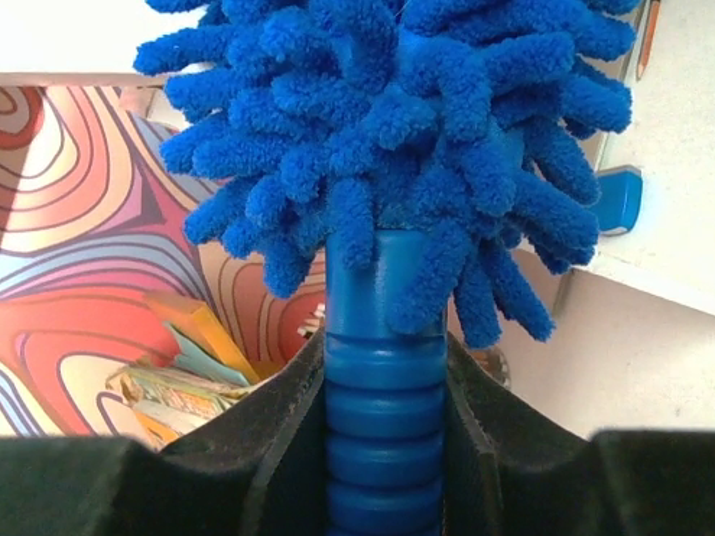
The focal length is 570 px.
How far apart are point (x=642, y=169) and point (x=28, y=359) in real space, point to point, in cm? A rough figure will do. ~53 cm.
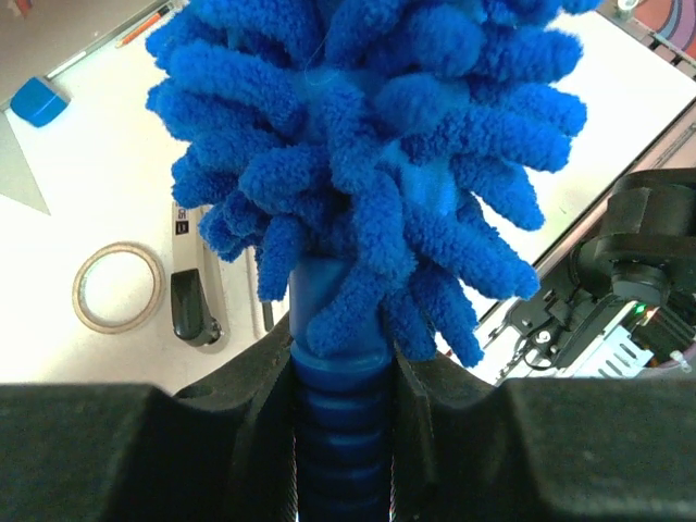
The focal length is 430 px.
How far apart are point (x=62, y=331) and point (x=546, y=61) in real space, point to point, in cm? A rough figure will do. ~49 cm.
